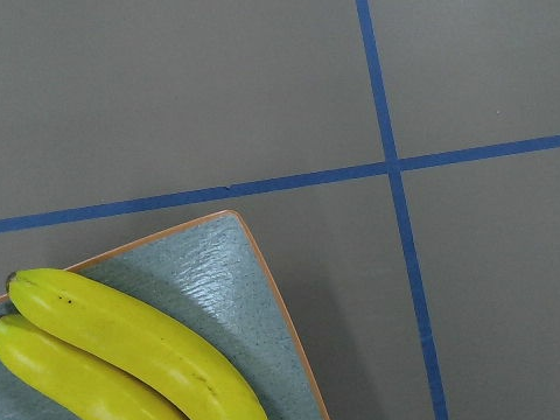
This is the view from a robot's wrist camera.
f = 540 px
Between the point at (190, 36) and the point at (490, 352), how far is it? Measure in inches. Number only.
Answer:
13.9
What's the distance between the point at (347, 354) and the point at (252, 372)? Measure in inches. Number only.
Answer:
3.3
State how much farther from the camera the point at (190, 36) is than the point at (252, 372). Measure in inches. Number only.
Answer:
3.4
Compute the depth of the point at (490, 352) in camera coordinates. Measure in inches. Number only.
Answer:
16.4
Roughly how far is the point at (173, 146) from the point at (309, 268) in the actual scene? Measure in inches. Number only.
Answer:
5.8
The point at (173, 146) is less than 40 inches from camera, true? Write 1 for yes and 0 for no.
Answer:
1
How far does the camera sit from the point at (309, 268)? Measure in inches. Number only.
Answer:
16.8
